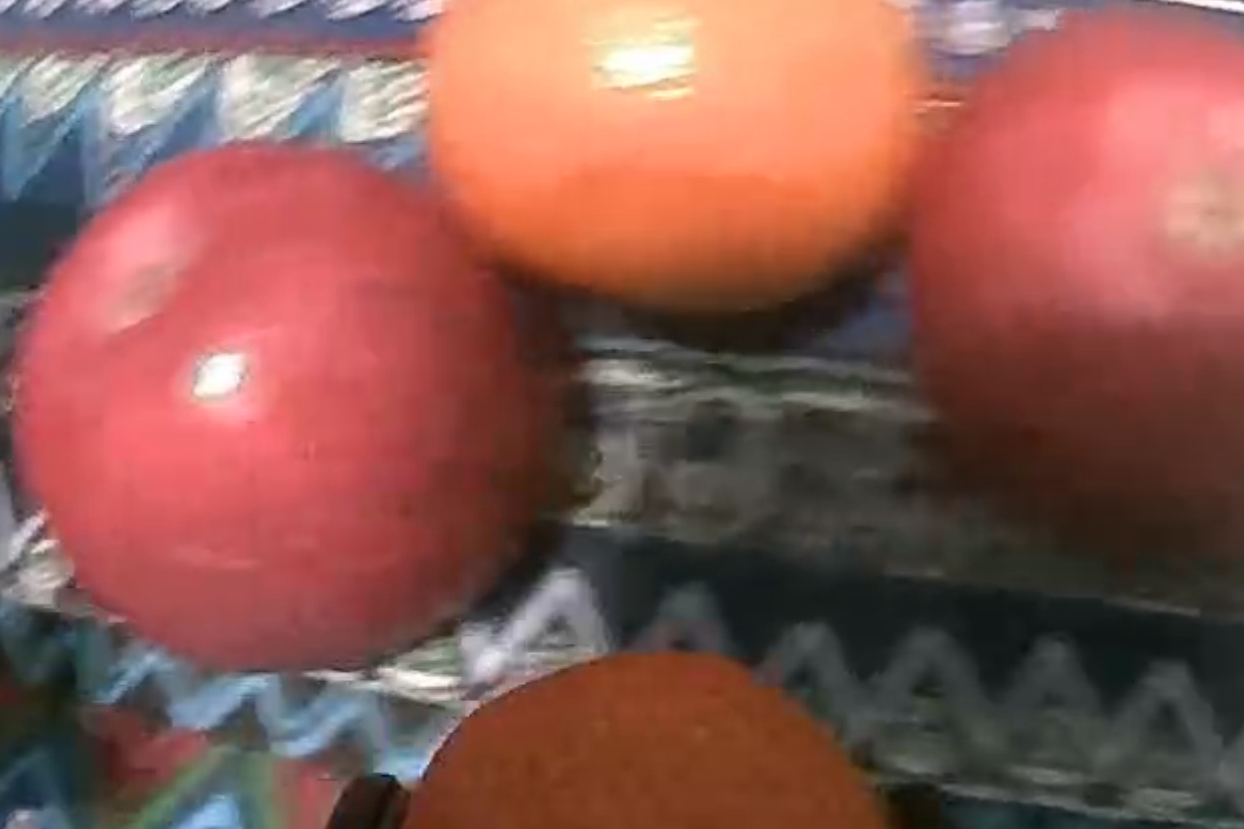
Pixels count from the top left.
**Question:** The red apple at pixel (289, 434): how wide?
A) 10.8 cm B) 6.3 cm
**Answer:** B) 6.3 cm

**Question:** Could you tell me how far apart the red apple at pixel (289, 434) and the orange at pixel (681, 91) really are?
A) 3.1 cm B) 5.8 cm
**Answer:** B) 5.8 cm

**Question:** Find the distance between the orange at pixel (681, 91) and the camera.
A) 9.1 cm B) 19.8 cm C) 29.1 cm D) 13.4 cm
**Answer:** D) 13.4 cm

